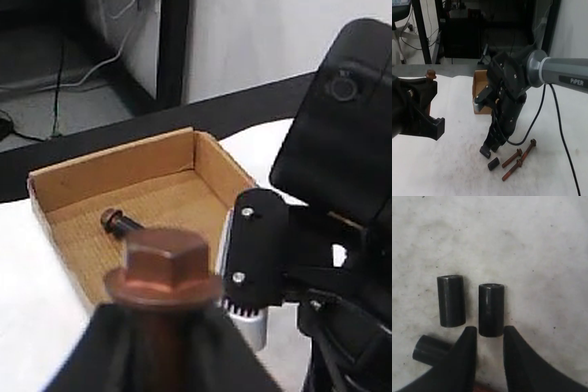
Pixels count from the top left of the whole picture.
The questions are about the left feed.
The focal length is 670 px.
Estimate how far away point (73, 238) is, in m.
0.53
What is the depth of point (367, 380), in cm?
29.3
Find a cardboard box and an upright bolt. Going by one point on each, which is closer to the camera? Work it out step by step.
Cardboard box: at (68, 182), depth: about 54.9 cm
Upright bolt: at (160, 271), depth: about 10.3 cm
Compare the depths: 10.3 < 54.9
Closer to the camera: upright bolt
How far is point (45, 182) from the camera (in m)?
0.54
